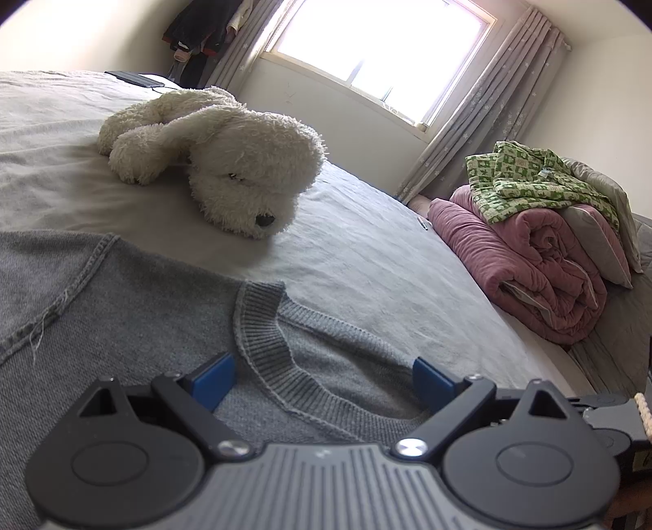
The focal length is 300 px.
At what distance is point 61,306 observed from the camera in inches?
4.05

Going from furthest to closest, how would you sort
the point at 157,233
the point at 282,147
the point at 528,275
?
the point at 528,275, the point at 282,147, the point at 157,233

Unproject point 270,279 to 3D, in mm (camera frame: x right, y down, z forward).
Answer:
(-40, -6, 233)

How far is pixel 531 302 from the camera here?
65.0cm

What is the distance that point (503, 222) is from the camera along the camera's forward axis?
68.5cm

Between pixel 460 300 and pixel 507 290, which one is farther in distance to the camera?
pixel 507 290

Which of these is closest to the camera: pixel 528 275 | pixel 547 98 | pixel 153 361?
pixel 153 361

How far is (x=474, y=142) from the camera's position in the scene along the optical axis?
1.805m

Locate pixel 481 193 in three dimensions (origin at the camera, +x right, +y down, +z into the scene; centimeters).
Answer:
(48.5, -28.7, 80.9)

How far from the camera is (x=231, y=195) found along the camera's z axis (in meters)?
0.248

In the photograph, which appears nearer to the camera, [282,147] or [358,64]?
[282,147]

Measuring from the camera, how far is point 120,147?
8.33 inches

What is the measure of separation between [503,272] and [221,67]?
2.168 meters

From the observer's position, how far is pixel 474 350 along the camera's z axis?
33.9 cm

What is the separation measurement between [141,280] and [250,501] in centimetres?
13.7

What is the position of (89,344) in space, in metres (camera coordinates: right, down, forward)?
(-0.100, 0.024, 0.101)

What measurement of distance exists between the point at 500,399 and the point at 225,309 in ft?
0.479

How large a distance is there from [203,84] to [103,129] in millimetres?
2101

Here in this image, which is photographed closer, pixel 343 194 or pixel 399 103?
pixel 343 194

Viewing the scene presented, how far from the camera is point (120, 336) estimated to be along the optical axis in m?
0.115

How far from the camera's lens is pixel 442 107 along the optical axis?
1.833 meters

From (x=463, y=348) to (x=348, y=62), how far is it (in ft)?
7.655

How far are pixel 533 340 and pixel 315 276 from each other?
23.30 inches
